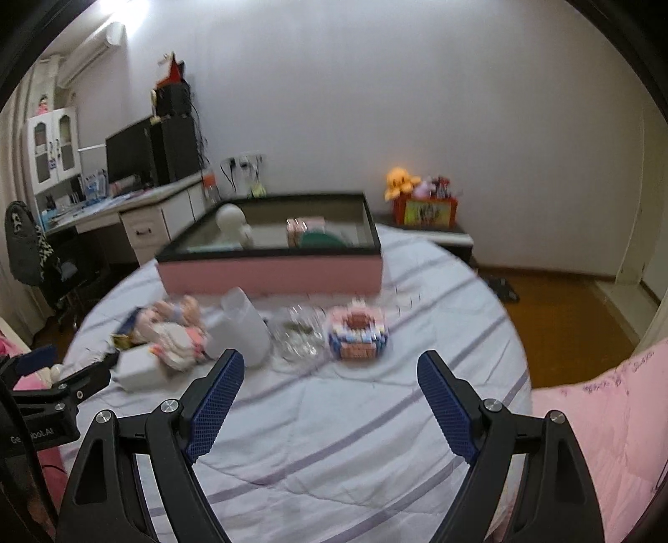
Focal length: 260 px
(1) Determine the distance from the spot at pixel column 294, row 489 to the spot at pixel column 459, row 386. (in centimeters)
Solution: 11.2cm
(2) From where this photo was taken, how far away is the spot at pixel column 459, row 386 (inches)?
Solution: 3.1in
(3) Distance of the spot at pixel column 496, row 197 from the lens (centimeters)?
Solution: 127.0cm
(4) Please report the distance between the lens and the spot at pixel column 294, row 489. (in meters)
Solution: 0.115m
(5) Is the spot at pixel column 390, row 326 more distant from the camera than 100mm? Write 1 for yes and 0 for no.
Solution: 1
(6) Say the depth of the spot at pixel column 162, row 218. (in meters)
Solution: 0.950m
